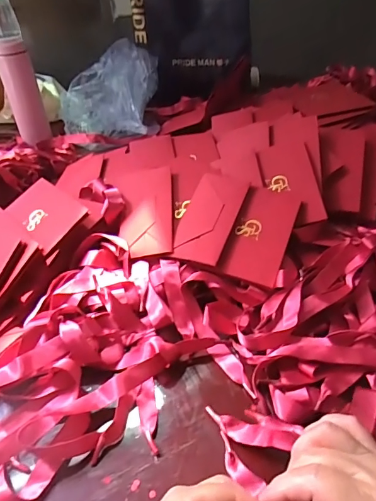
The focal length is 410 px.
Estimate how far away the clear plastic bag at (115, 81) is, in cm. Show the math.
Edge pixels: (121, 38), (120, 134)
True size ≈ 21.7 cm
Apparent size = √((121 - 120)² + (134 - 38)²) = 96 px
Depth = focal length · true size / apparent size = 410 · 21.7 / 96 = 92.7 cm
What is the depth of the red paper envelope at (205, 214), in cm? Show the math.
Edge pixels: (226, 177), (190, 261)
True size ≈ 11.7 cm
Apparent size = √((226 - 190)² + (261 - 177)²) = 91 px
Depth = focal length · true size / apparent size = 410 · 11.7 / 91 = 52.7 cm
